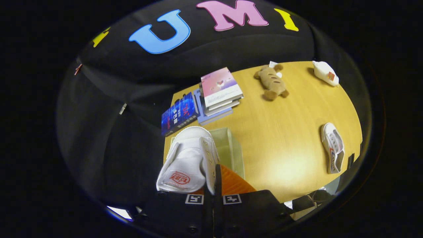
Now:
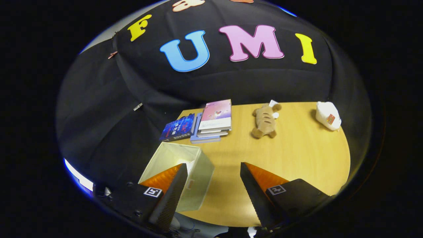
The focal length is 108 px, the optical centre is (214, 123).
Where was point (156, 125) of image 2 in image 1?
[150, 120]
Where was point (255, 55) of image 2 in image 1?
[241, 23]
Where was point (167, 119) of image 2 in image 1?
[160, 109]
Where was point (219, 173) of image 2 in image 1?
[248, 145]
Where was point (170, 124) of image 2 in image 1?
[166, 113]
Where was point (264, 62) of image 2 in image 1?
[250, 29]
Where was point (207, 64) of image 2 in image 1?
[190, 38]
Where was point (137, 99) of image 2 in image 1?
[119, 101]
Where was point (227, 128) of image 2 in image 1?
[238, 96]
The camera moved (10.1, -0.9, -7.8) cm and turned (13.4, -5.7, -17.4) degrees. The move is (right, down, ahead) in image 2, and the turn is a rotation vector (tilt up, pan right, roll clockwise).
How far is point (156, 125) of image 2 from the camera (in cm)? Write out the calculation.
Same point in image 1: (150, 120)
Lens distortion: too large to triangulate
Depth ≈ 102.5 cm
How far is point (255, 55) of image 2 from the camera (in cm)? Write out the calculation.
Same point in image 1: (241, 23)
Lens distortion: too large to triangulate
Depth ≈ 48.2 cm
